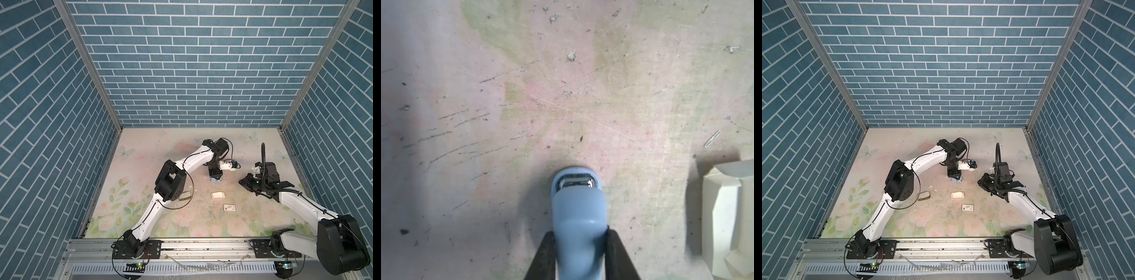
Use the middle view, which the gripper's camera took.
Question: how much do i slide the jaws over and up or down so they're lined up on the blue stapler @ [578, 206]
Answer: Right by 0.000 metres and up by 0.015 metres.

